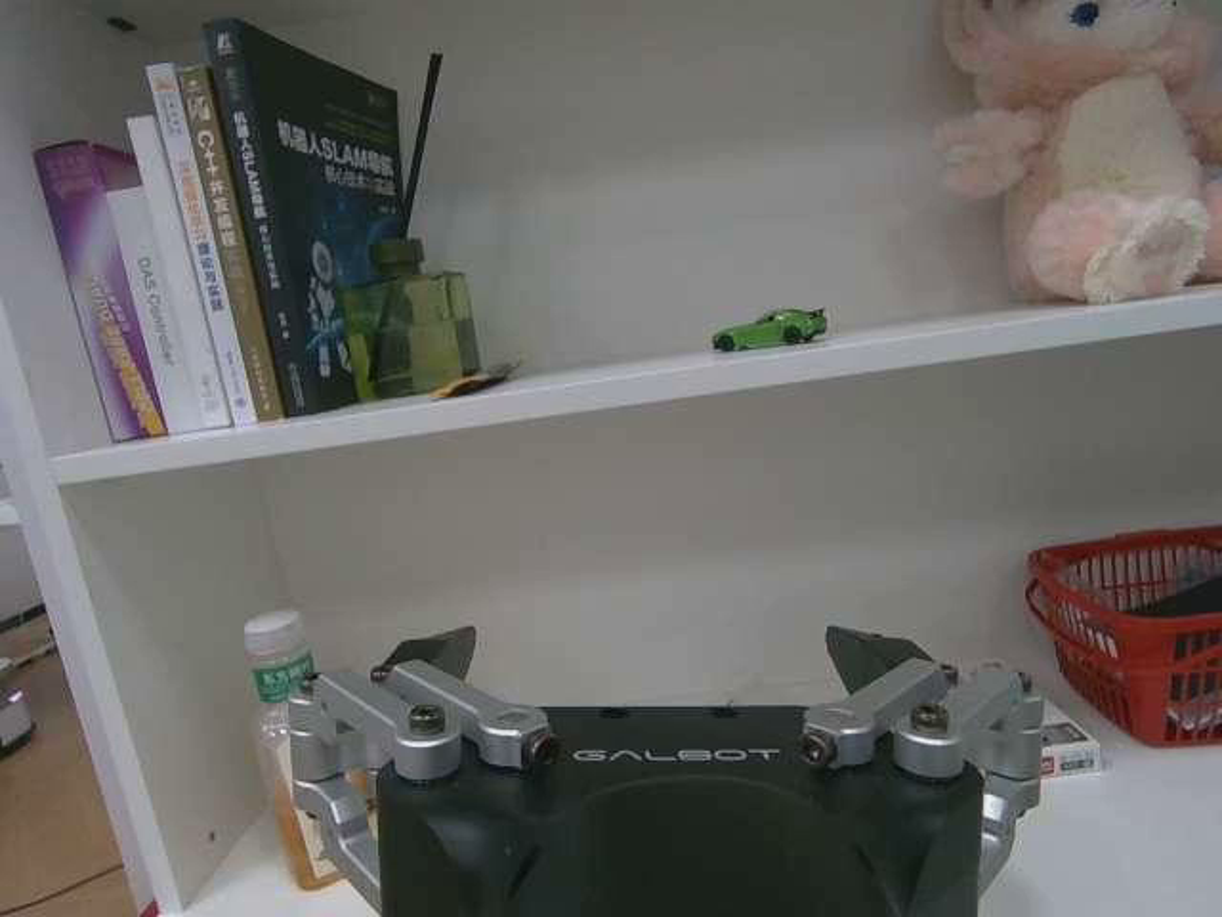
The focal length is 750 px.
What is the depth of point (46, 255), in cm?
50.8
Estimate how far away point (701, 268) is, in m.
0.676
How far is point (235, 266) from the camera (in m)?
0.508
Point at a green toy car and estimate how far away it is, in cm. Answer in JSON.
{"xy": [770, 329], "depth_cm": 52.5}
